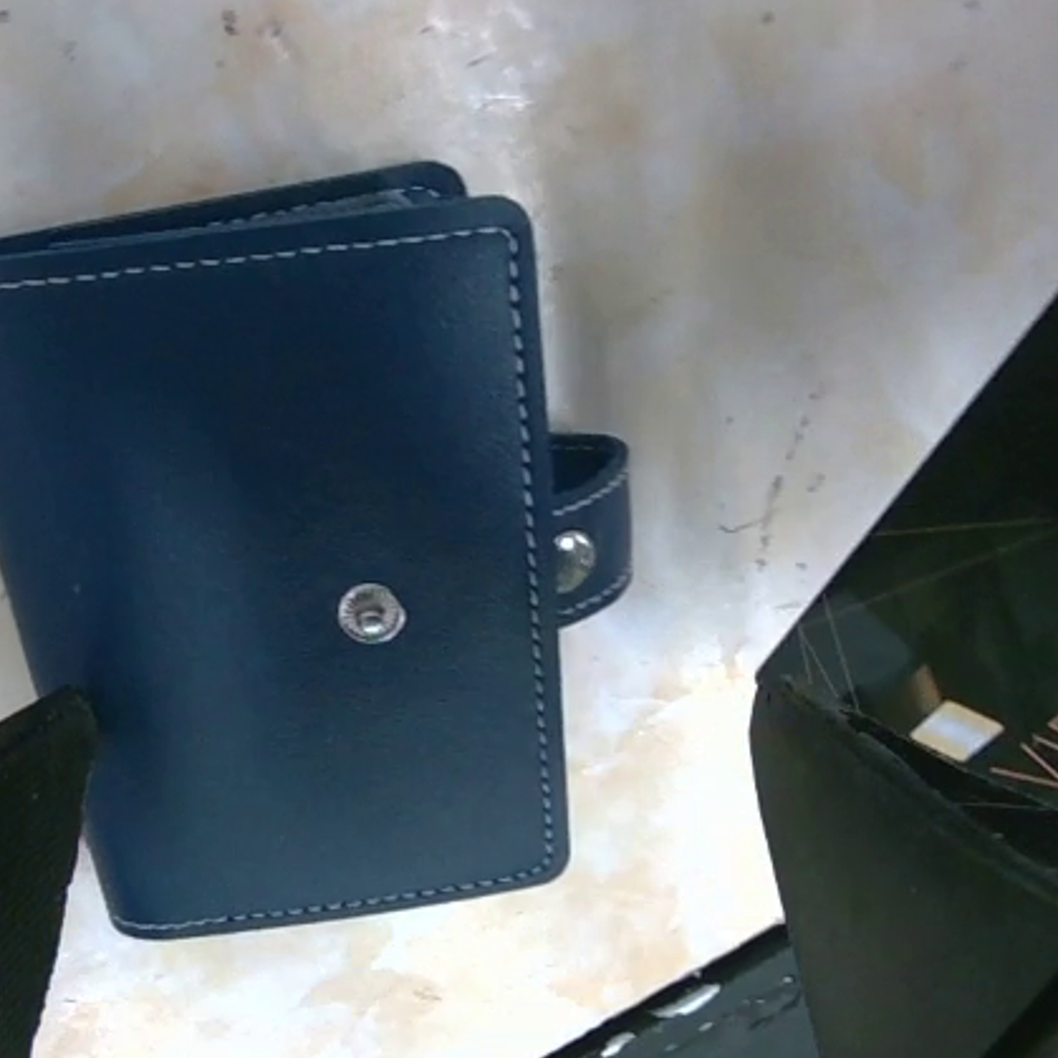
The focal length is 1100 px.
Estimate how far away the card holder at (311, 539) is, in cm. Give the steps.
Physical size ≈ 8.8 cm
Edge pixels: (14, 612), (628, 489)
Size in the image = √((628 - 14)² + (612 - 489)²) = 626 px
Distance = focal length × physical size / size in the image = 1100 × 8.8 / 626 = 15.5 cm
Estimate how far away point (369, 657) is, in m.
0.15
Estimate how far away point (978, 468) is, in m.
0.13
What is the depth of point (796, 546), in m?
0.20
